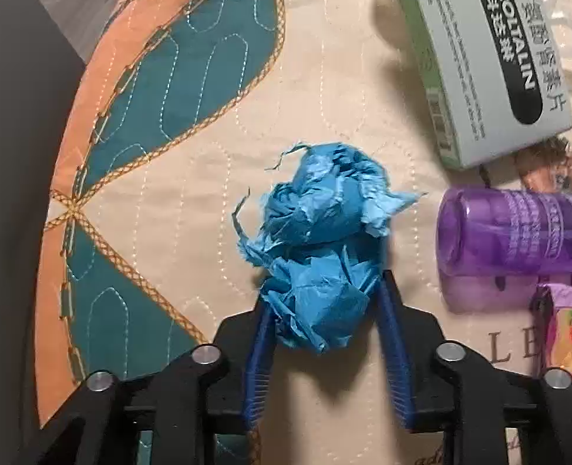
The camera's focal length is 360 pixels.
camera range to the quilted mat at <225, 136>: 6.0 inches.
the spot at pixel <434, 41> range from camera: 4.3 inches.
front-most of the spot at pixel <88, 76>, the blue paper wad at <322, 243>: The blue paper wad at <322, 243>.
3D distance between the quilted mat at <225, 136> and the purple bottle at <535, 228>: 5.1 inches.
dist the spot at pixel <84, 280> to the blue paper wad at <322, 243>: 4.1 inches.
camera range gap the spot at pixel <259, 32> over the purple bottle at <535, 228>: 2.6 inches.
